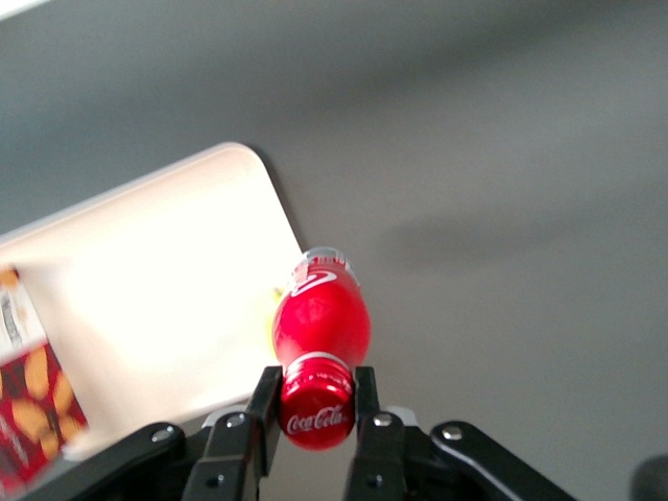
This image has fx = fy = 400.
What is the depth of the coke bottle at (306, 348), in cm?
18.0
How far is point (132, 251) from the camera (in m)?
0.43
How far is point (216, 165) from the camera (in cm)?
41.5
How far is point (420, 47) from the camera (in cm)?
39.7
